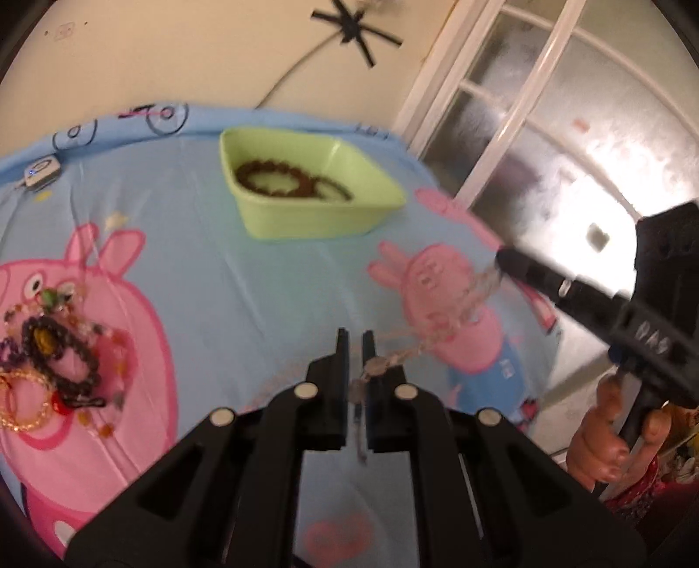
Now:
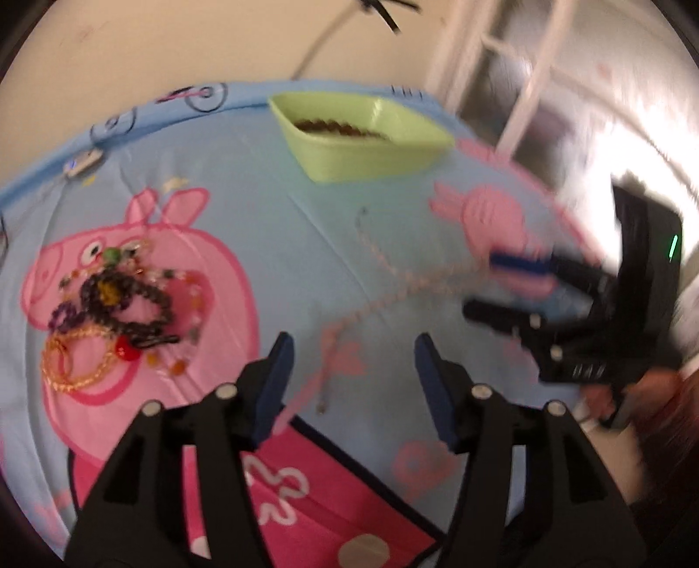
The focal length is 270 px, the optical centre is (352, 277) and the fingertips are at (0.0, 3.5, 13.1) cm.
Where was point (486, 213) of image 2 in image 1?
[431, 277]
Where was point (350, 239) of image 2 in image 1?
[277, 309]
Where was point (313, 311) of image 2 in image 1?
[229, 392]
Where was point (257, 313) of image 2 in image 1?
[176, 387]
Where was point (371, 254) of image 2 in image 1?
[296, 328]
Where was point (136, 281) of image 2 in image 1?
[68, 332]
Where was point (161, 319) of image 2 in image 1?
[88, 380]
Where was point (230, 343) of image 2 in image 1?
[151, 415]
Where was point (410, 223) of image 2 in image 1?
[345, 292]
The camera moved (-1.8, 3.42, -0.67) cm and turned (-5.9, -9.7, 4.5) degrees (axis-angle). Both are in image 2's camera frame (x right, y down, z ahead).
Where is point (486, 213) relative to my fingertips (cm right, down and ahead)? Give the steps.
Same point in image 1: (431, 277)
Lens distortion: too large to triangulate
Estimated depth ~ 26.4 cm
Right of the camera ~ 14.6 cm
Down from the camera ~ -7.0 cm
Offset = (right, down, depth) - fingertips = (14.6, -7.0, 26.4) - (0.0, 3.5, 13.1) = (14.6, -10.5, 13.3) cm
If I closed now, would that point be between the fingertips? no
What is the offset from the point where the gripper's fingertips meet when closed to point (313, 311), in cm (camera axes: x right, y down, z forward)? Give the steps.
Same point in image 1: (229, 392)
Lens distortion: too large to triangulate
Estimated depth ~ 15.2 cm
Right of the camera = (x - centre x) * depth / focal length = (313 - 352) * 15.2 / 270 = -2.2 cm
Down from the camera = (y - centre y) * depth / focal length = (311 - 277) * 15.2 / 270 = 1.9 cm
Offset = (right, down, depth) - fingertips = (-2.2, 1.9, 15.2) - (0.0, 3.5, 13.1) = (-2.2, -1.6, 2.1) cm
If I closed now, would that point be between the fingertips? no
